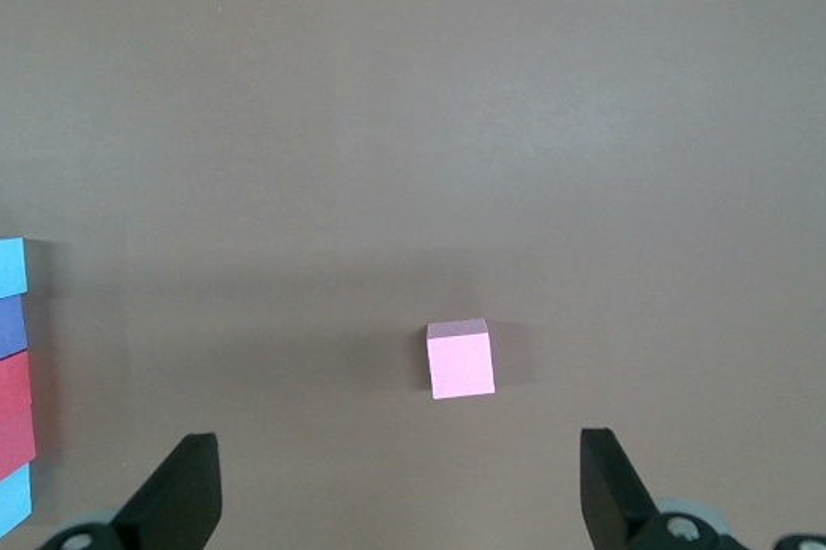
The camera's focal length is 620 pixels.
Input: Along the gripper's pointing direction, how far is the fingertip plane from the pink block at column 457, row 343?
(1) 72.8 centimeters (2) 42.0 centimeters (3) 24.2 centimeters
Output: 2
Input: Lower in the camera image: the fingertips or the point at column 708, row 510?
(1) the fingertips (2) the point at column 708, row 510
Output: 2
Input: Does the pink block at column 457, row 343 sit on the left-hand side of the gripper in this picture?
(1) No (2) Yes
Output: 1
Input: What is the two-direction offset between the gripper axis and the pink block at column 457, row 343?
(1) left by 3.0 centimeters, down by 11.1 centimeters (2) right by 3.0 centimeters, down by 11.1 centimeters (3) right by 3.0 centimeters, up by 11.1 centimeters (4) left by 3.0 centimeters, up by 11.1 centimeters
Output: 2
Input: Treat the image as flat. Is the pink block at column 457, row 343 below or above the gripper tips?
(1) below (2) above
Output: 2
